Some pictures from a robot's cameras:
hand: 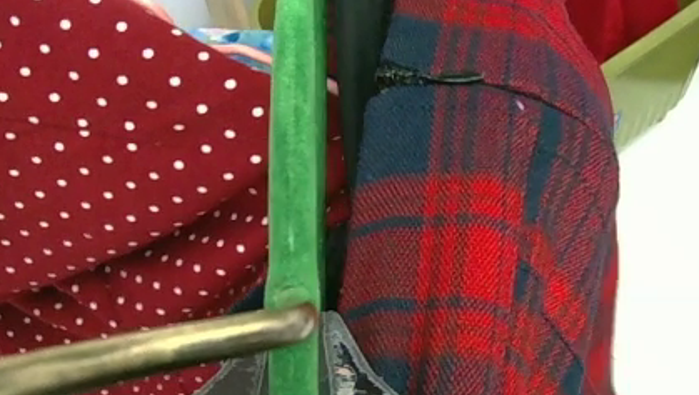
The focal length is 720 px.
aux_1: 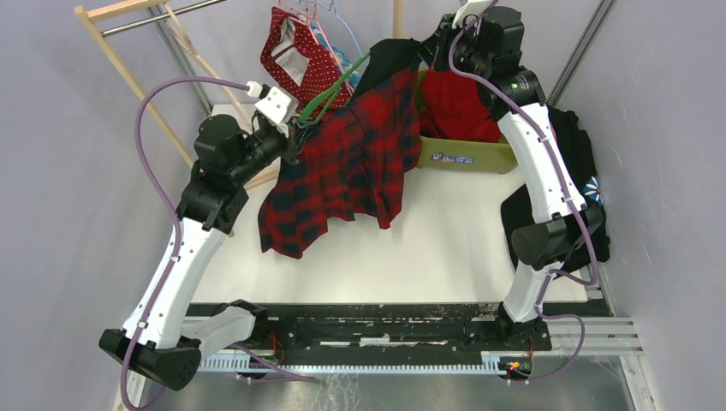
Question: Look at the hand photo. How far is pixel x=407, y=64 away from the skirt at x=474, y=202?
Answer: 4 centimetres

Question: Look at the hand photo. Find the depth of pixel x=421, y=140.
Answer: 18 centimetres

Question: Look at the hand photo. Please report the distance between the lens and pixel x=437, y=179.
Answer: 17 centimetres

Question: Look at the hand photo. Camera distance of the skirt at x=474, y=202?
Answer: 17 centimetres

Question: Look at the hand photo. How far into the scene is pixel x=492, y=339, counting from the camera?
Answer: 16 centimetres

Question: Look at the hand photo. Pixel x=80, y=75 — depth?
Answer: 23 centimetres

